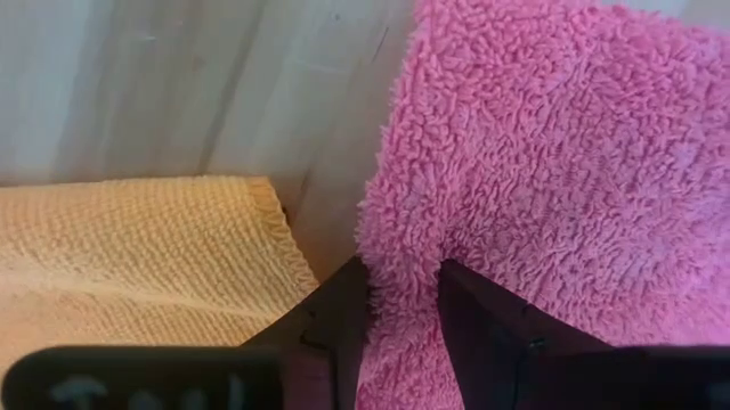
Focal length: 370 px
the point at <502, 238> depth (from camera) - 4.1 inches
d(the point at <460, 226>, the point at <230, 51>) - 2.8 inches
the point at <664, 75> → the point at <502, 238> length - 2.3 inches
